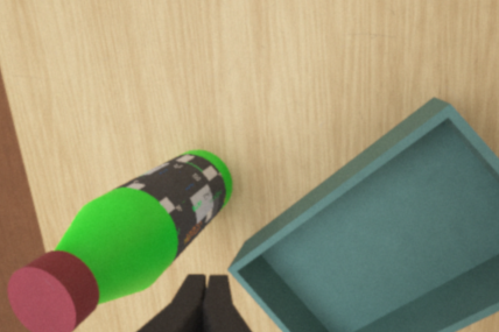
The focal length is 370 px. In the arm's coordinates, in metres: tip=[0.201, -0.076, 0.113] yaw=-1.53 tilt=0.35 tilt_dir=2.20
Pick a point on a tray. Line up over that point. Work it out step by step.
Tray: pixel (395, 248)
Where the gripper would land: (281, 183)
Gap right in the picture ≈ 0.077 m
Gap up in the picture ≈ -0.036 m
Picture right, in the arm's axes = (cos(yaw), sin(yaw)) = (cos(-1.53), sin(-1.53)) = (0.041, -0.999)
Picture up, in the arm's axes = (-sin(yaw), cos(yaw)) = (0.999, 0.041)
Move = gap right × picture right + gap up × picture up = 0.077 × (0.041, -0.999) + (-0.036) × (0.999, 0.041) = (-0.033, -0.078) m
Goal = tip + move = (0.201, -0.076) + (-0.033, -0.078) = (0.168, -0.154) m
Distance to move = √((-0.033)² + (-0.078)²) = 0.085 m
Lined up before the move (within 0.02 m)? 0.085 ≥ 0.02, so no
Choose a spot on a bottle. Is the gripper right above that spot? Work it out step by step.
Bottle: pixel (120, 242)
Where the gripper would land: (281, 183)
Gap right in the picture ≈ -0.046 m
Gap up in the picture ≈ 0.006 m (measured parallel to the ground, though from here the point appears below the landing spot)
Picture right, in the arm's axes = (cos(yaw), sin(yaw)) = (cos(-1.53), sin(-1.53)) = (0.041, -0.999)
Picture up, in the arm's axes = (-sin(yaw), cos(yaw)) = (0.999, 0.041)
Move = gap right × picture right + gap up × picture up = -0.046 × (0.041, -0.999) + 0.006 × (0.999, 0.041) = (0.004, 0.046) m
Goal = tip + move = (0.201, -0.076) + (0.004, 0.046) = (0.205, -0.030) m
Distance to move = √(0.004² + 0.046²) = 0.046 m
Lined up (within 0.02 m)? 0.046 ≥ 0.02, so no
